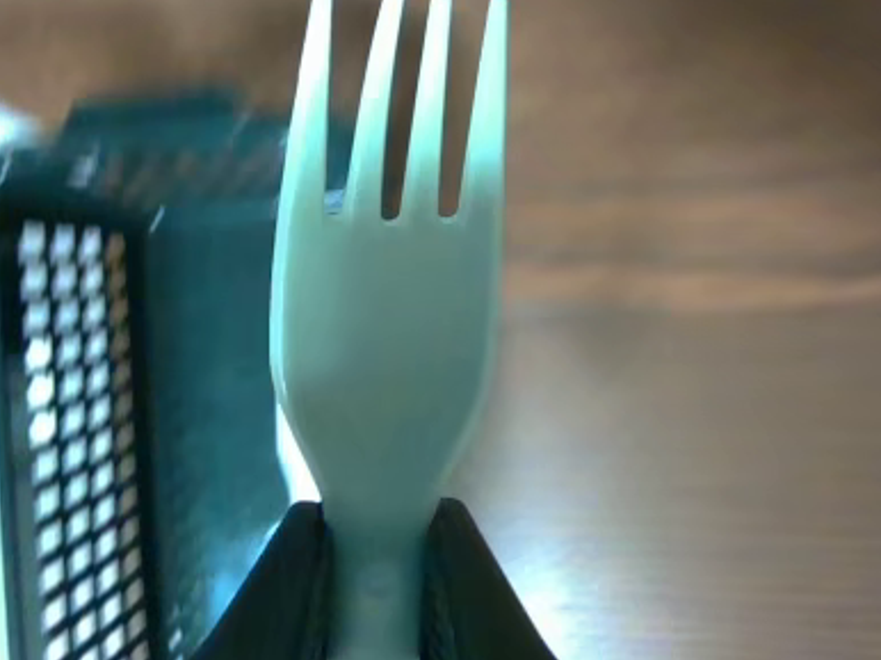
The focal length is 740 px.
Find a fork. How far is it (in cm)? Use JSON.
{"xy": [370, 348], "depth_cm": 8.9}
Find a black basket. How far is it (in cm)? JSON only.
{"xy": [142, 487], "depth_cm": 29.2}
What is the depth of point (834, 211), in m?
0.258
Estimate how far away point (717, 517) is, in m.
0.267
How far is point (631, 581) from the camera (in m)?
0.274
